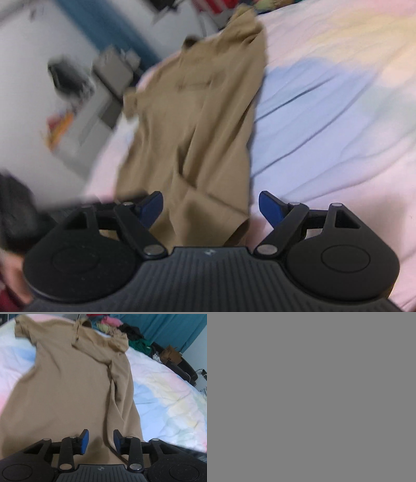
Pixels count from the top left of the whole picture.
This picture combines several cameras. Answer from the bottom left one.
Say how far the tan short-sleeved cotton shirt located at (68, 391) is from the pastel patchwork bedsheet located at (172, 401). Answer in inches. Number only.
18
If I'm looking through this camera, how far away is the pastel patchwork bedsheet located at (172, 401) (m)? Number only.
0.48
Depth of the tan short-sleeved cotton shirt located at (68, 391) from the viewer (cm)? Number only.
23
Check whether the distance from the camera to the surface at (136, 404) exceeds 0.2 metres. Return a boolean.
True
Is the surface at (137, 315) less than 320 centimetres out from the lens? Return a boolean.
True
